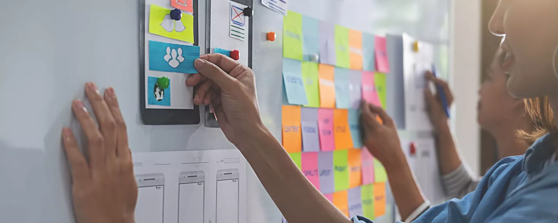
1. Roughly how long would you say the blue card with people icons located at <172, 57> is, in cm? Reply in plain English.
The longest visible dimension of the blue card with people icons located at <172, 57> is 7 centimeters.
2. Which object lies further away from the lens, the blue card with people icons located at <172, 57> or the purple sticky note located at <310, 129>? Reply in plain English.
Checking the blue card with people icons located at <172, 57> against the purple sticky note located at <310, 129>, the farther from the camera turns out to be the purple sticky note.
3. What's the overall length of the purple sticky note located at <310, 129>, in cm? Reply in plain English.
The actual length of the purple sticky note located at <310, 129> is close to 7 centimeters.
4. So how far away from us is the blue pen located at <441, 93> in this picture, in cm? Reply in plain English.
Along the camera's viewing axis, the blue pen located at <441, 93> is 136 centimeters out.
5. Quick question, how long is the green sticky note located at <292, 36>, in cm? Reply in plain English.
Measured along its longest side, the green sticky note located at <292, 36> is about 8 centimeters.
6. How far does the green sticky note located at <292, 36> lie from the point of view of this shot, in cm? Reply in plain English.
From the viewpoint of this photo, the green sticky note located at <292, 36> is 96 centimeters away.
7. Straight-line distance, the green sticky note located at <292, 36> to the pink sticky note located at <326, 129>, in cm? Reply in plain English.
The estimated distance from the pink sticky note located at <326, 129> to the green sticky note located at <292, 36> is 18 centimeters.
